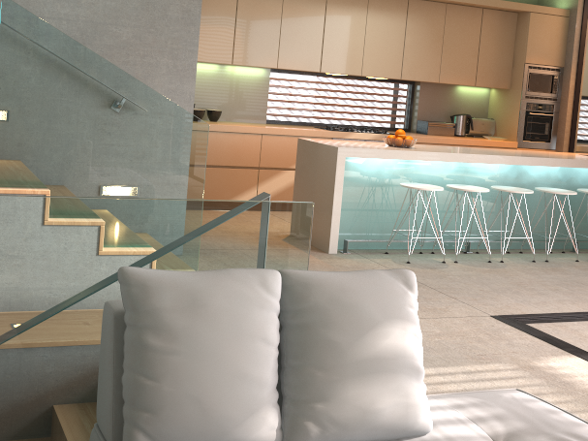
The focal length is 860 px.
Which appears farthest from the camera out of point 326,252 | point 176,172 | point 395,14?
point 395,14

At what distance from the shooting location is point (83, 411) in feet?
9.86

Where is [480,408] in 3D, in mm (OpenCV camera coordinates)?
(622, 620, 2960)

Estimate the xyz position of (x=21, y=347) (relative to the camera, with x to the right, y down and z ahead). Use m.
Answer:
(-0.90, 0.42, 2.87)

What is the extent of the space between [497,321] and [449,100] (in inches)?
217

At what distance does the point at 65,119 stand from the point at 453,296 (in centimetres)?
300

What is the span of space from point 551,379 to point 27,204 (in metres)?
2.97

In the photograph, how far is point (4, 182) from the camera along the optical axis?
4787mm

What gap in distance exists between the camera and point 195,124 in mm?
5186

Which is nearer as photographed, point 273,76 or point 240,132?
point 240,132

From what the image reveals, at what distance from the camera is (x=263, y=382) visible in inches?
96.2

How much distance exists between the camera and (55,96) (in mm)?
4809

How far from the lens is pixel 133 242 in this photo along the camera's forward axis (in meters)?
2.96

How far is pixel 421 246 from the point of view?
7.63 metres

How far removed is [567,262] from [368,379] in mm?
5777

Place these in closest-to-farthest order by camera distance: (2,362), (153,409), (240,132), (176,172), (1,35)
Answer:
(153,409), (2,362), (1,35), (176,172), (240,132)

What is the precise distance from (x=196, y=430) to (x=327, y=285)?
565 mm

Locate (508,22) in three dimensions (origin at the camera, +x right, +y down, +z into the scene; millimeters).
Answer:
(2618, -2411, 10335)

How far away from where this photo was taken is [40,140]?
15.8 ft

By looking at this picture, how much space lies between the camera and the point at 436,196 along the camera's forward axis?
7.81 metres

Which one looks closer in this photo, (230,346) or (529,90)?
(230,346)

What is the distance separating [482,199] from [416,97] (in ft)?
9.25

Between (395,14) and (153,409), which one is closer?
(153,409)
